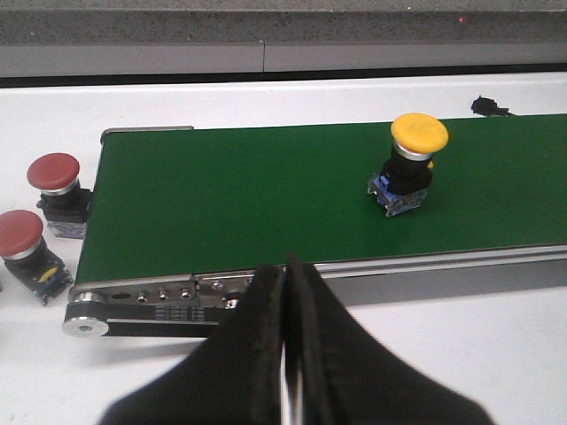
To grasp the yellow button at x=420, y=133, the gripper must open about 1.4 in.
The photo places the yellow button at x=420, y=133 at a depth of 11.4 in.
